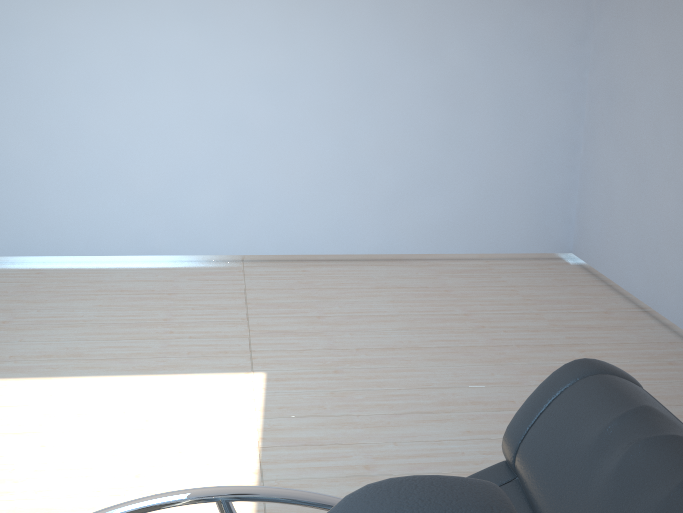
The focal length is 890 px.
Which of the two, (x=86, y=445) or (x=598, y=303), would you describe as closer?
(x=86, y=445)

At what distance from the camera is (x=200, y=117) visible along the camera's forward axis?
5.66 m

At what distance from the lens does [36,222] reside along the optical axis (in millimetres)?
5706

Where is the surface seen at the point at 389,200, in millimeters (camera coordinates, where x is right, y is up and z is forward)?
(324, 379, 5975)

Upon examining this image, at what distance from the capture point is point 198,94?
5.62m

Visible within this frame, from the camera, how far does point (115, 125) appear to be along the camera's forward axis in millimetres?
5608

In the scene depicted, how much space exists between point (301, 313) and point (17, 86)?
2.31 metres

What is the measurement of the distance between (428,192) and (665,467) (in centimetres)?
462

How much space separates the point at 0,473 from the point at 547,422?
221 centimetres

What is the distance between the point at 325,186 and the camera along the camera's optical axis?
232 inches

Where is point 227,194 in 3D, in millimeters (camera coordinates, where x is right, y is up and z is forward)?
(-750, 408, 5821)

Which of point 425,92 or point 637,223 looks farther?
point 425,92

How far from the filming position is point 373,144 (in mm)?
5859

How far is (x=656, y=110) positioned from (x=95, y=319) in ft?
10.9

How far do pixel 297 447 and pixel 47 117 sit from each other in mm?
3122

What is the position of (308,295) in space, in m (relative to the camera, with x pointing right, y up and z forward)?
(-0.20, -0.23, 5.28)

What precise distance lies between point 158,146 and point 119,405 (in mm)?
2347

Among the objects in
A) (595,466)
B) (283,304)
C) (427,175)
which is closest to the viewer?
(595,466)

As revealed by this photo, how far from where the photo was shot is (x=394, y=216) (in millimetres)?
6010

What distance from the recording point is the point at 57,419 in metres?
3.62

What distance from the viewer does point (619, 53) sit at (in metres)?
5.46

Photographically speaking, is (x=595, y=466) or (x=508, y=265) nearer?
(x=595, y=466)

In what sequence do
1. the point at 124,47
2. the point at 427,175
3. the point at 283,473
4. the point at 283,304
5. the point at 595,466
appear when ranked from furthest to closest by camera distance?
the point at 427,175, the point at 124,47, the point at 283,304, the point at 283,473, the point at 595,466
